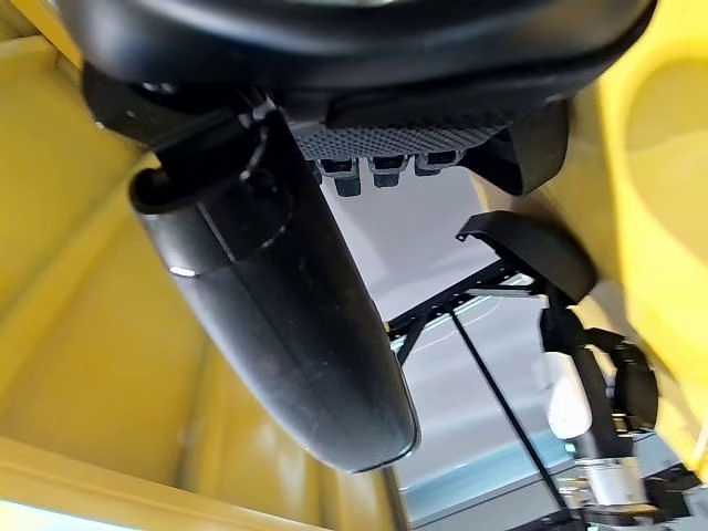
**Question:** 10 centimeters — is the spot at pixel x=697, y=32 closer than that to the camera? Yes or no?
**Answer:** No

**Question:** Camera-to-spot at pixel x=183, y=18 range?
**Answer:** That's 4.3 centimeters.

**Question:** Tell me the distance between the camera and the spot at pixel x=375, y=162.
**Answer:** It's about 11.7 centimeters away.

**Question:** What distance is there between the spot at pixel x=690, y=61 and the spot at pixel x=276, y=337?
**Answer:** About 21.0 centimeters.

**Question:** i need the depth for the spot at pixel x=168, y=267
**Answer:** Around 6.3 centimeters.

**Question:** In this picture, how far from the camera is the spot at pixel x=276, y=337?
**Answer:** I'd estimate 7.1 centimeters.

